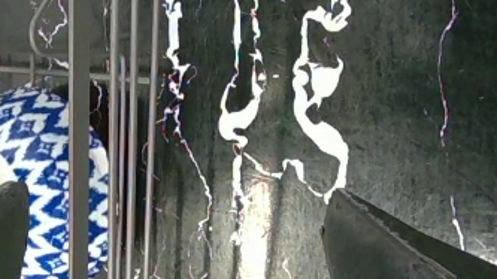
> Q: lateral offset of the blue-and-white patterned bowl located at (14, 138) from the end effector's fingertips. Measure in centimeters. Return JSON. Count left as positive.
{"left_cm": 7.7}
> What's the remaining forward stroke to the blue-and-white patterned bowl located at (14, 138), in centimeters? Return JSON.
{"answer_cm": 9.6}
